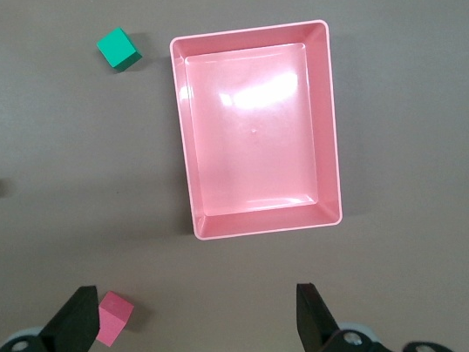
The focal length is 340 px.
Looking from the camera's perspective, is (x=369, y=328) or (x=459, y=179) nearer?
(x=459, y=179)

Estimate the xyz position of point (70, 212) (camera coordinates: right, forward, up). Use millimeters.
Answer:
(-317, 637, -71)

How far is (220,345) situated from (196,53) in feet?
1.88

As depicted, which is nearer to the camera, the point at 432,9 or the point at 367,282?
the point at 432,9

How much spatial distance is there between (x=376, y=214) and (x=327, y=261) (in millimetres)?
130

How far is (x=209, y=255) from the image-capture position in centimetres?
66.0

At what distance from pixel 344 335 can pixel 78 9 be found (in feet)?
2.16

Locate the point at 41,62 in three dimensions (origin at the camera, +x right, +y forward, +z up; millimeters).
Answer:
(-350, 587, 206)

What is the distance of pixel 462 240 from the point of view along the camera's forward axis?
0.67m

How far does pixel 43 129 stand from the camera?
60.8 cm

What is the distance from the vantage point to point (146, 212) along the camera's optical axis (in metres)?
0.64

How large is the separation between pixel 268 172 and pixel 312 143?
0.10 m

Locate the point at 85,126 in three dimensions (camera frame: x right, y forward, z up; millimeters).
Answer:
(-277, 610, 91)

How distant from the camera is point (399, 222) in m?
0.66

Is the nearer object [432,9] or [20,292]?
[432,9]

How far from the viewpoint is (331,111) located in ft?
1.75

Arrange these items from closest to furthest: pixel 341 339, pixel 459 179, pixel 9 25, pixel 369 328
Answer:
pixel 341 339, pixel 9 25, pixel 459 179, pixel 369 328

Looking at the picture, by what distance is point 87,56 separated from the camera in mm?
589

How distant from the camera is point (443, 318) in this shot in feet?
2.29

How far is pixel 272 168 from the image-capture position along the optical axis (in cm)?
63.4

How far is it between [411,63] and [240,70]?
1.005 ft

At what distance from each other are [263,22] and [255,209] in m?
0.34

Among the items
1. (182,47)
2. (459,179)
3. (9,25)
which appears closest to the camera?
(182,47)
